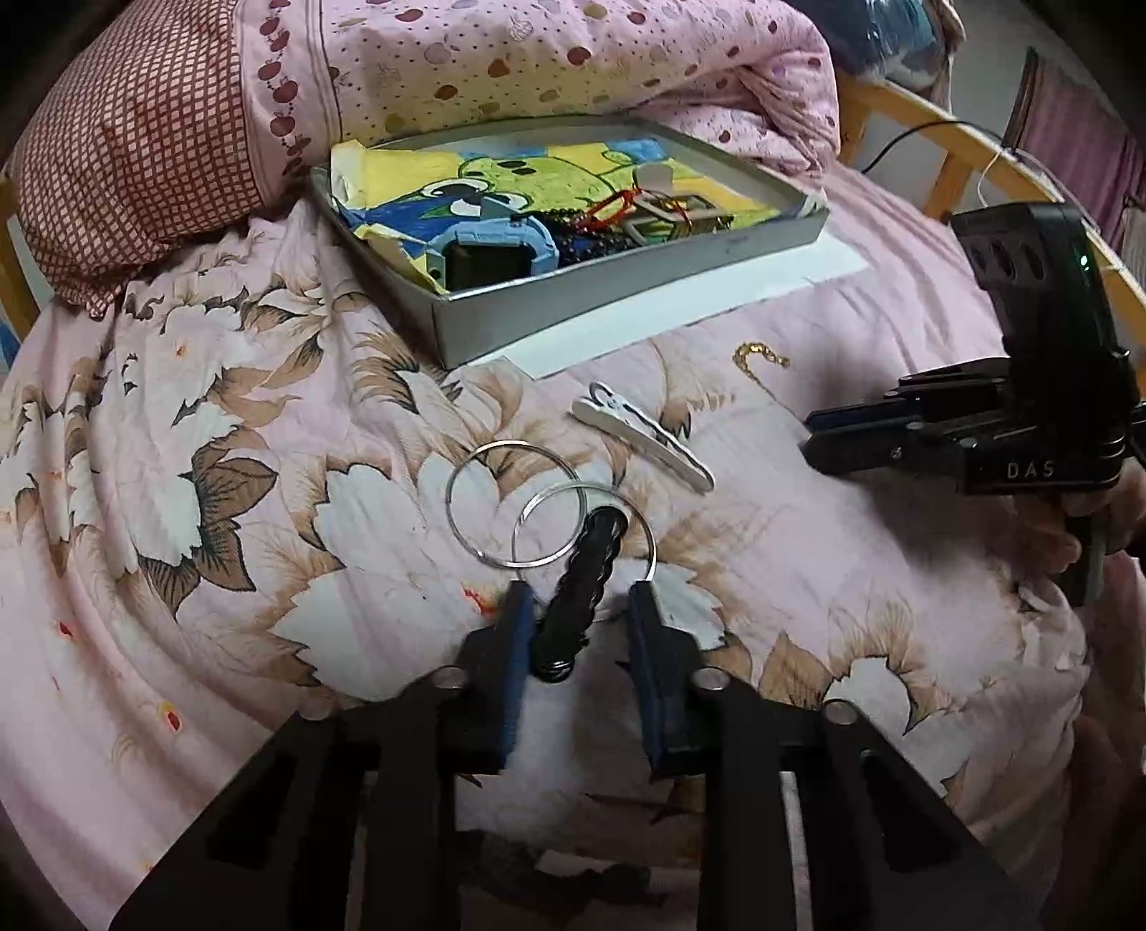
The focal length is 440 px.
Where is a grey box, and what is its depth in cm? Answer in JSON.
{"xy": [609, 293], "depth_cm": 19.3}
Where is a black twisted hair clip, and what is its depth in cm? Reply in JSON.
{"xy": [582, 586], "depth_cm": 11.9}
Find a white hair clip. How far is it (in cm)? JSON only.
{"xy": [644, 437], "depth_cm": 15.3}
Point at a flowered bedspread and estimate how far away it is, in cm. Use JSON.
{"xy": [214, 445], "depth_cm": 12.6}
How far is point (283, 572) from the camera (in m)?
0.108
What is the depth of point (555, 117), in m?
0.311
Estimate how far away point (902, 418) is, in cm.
14.3
